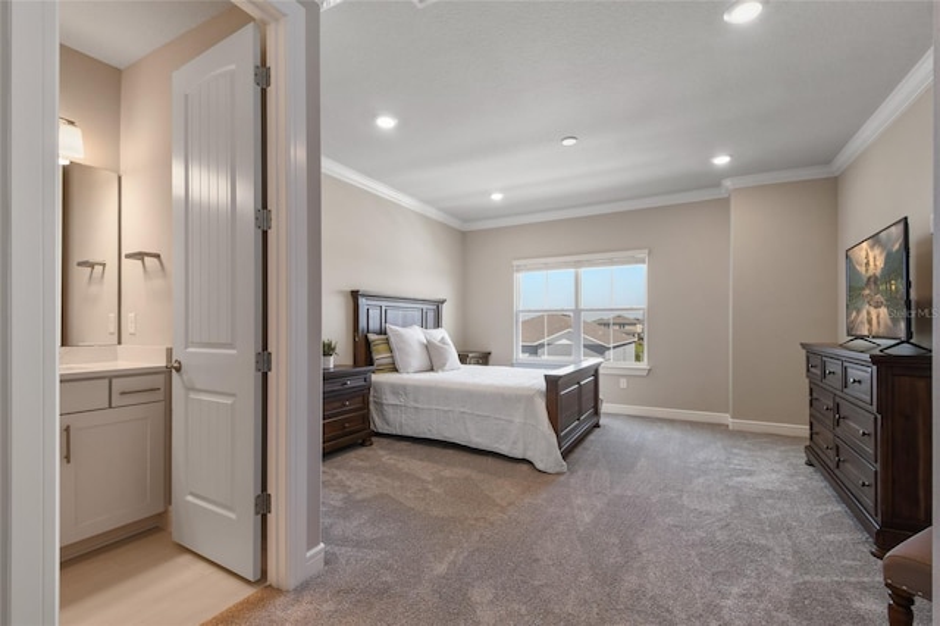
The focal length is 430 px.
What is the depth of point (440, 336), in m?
5.02
